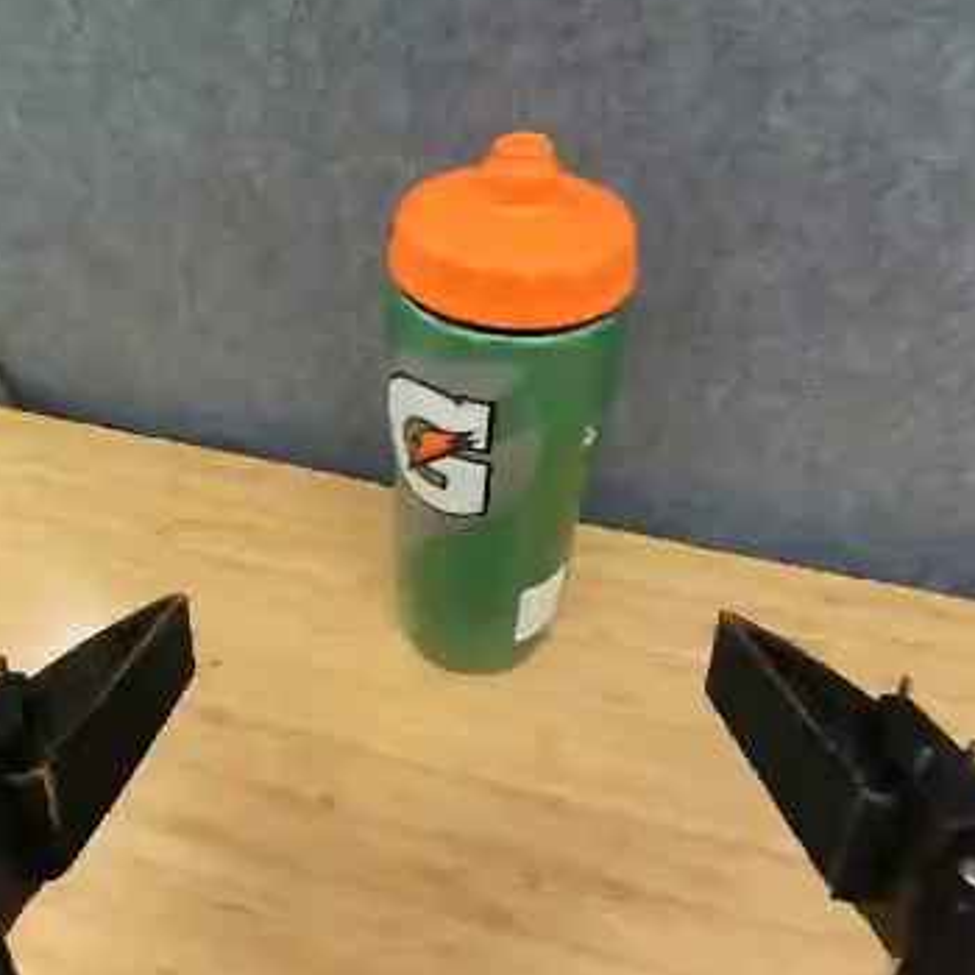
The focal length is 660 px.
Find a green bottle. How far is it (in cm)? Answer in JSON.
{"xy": [513, 252], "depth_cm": 16.6}
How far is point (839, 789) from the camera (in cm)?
12.2
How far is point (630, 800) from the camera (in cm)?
26.6
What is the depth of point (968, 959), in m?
0.091
